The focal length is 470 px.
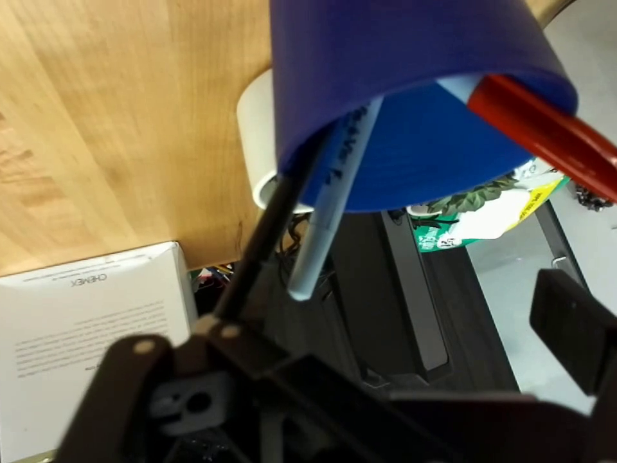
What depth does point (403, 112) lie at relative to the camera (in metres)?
0.165

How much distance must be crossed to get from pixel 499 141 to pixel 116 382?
13.7 centimetres

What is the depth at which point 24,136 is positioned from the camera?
9.04 inches

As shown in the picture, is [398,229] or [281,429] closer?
[281,429]

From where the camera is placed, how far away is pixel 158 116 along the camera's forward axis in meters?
0.241

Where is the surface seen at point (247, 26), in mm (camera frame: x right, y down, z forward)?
(-26, -85, 198)

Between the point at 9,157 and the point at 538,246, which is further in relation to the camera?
the point at 538,246

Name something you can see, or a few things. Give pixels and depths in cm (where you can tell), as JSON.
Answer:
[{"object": "blue cup", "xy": [416, 39]}, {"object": "red-tipped pen", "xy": [558, 145], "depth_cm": 11.5}, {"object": "pale bluish barrel", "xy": [328, 199]}, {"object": "black pen", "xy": [274, 225]}]

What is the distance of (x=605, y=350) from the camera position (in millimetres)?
120

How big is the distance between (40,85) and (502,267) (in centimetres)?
367.2

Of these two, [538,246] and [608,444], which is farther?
[538,246]

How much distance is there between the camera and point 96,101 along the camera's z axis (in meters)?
0.219

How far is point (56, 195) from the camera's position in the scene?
0.293 metres

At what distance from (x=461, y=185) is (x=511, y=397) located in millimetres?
87

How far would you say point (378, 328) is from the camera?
1.047 ft

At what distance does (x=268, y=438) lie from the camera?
9.6cm

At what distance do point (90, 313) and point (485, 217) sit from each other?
39.6cm

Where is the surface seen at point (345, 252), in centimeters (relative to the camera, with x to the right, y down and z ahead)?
(2.7, 1.5, 34.2)
